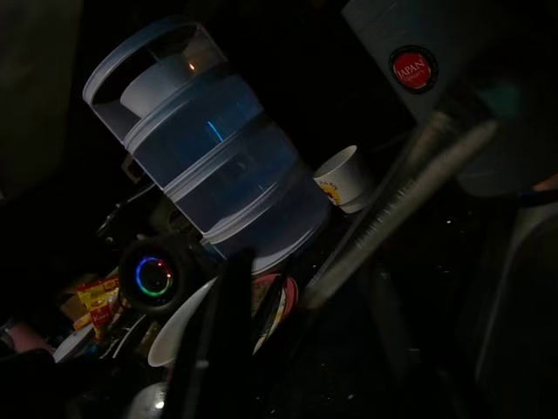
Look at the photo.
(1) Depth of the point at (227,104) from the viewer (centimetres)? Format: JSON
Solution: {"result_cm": 57.1}
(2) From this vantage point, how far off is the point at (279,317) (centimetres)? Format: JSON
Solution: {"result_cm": 40.9}
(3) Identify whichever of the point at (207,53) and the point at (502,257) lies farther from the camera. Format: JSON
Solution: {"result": "point at (207,53)"}
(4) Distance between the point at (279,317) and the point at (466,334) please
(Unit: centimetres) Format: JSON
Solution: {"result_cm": 20.1}
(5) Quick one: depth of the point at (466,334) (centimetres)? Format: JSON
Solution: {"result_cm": 27.9}
